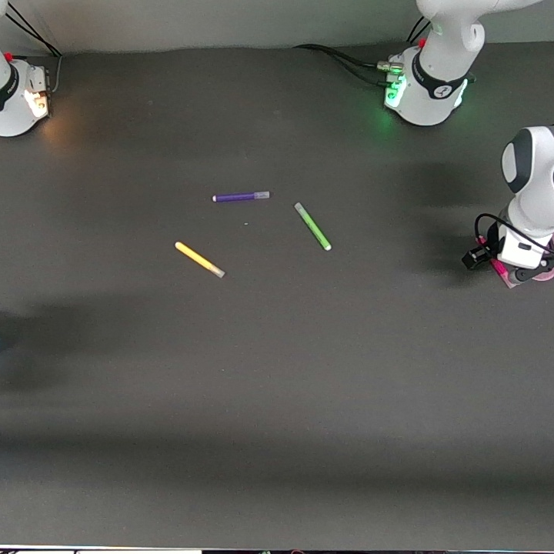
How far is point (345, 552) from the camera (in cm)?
92.2
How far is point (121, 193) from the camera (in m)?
1.200
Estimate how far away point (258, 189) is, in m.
1.187
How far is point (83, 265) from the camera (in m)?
1.136
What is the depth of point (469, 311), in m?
1.058
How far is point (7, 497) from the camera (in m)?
0.971
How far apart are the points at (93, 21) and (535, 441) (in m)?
1.363
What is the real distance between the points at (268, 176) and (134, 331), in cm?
48.3
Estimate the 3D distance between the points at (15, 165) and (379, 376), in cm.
97.7
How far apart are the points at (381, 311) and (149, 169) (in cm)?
62.6
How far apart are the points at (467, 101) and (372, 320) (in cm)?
62.4
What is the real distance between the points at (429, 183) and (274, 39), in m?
0.556
